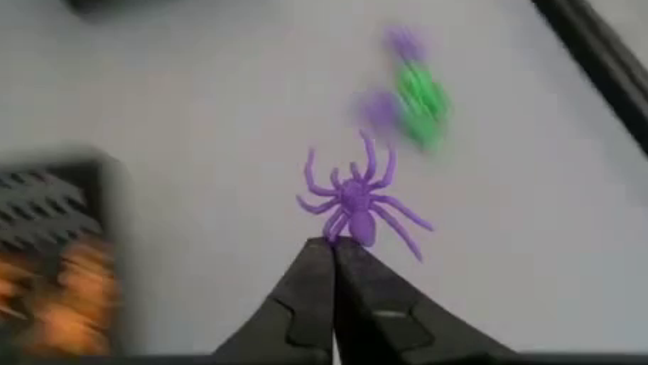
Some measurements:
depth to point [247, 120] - 0.24 m
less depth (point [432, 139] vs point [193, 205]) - point [193, 205]
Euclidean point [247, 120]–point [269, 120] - 0.01 m
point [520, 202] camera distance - 0.25 m
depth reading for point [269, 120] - 0.25 m
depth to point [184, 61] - 0.25 m
